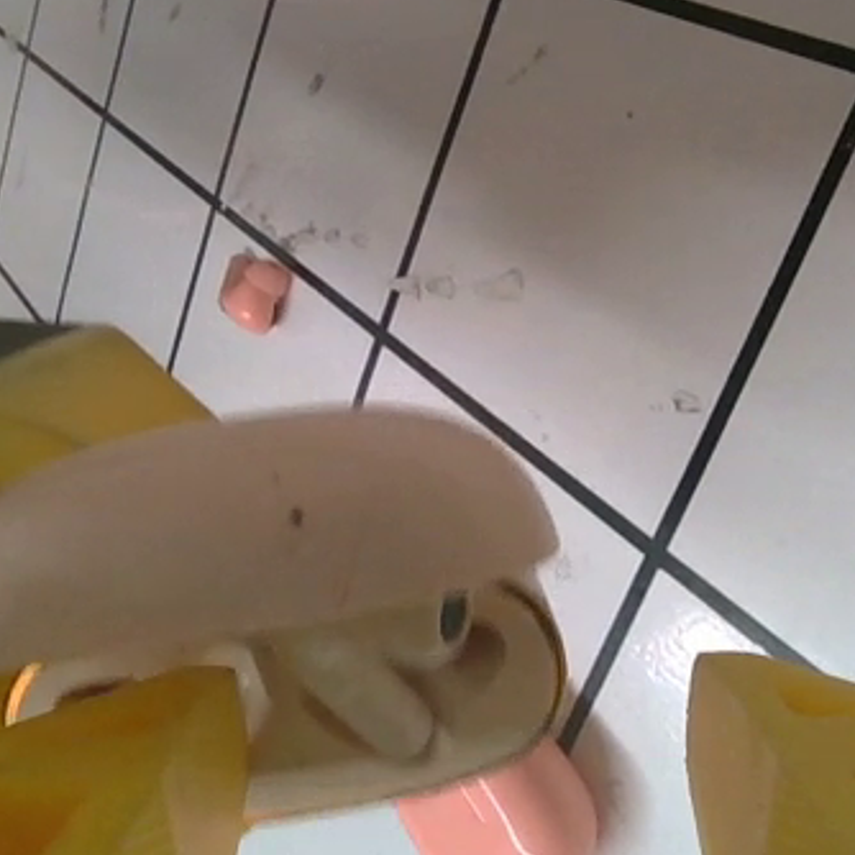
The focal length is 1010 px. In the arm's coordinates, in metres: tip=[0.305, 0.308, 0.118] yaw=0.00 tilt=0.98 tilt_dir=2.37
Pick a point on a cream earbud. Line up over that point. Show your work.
Cream earbud: at (372, 687)
Where the gripper would land: (462, 711)
Gap right in the image ≈ -0.004 m
Gap up in the image ≈ 0.002 m
Image right, in the arm's axes = (cos(yaw), sin(yaw)) = (cos(0.00), sin(0.00)) = (1.000, 0.000)
Image up, in the arm's axes = (-sin(yaw), cos(yaw)) = (0.000, 1.000)
Move = gap right × image right + gap up × image up = -0.004 × (1.000, 0.000) + 0.002 × (0.000, 1.000) = (-0.004, 0.002) m
Target = tip + move = (0.305, 0.308) + (-0.004, 0.002) = (0.301, 0.310) m
Length of the move = √((-0.004)² + 0.002²) = 0.004 m
Lined up already (within 0.02 m)? 0.004 < 0.02, so yes
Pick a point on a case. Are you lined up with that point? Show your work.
Case: at (236, 533)
Where the gripper would land: (462, 711)
Gap right in the image ≈ 0.004 m
Gap up in the image ≈ 0.017 m
Image right, in the arm's axes = (cos(yaw), sin(yaw)) = (cos(0.00), sin(0.00)) = (1.000, 0.000)
Image up, in the arm's axes = (-sin(yaw), cos(yaw)) = (0.000, 1.000)
Move = gap right × image right + gap up × image up = 0.004 × (1.000, 0.000) + 0.017 × (0.000, 1.000) = (0.004, 0.017) m
Target = tip + move = (0.305, 0.308) + (0.004, 0.017) = (0.309, 0.325) m
Length of the move = √(0.004² + 0.017²) = 0.017 m
Lined up (within 0.02 m)? 0.017 < 0.02, so yes
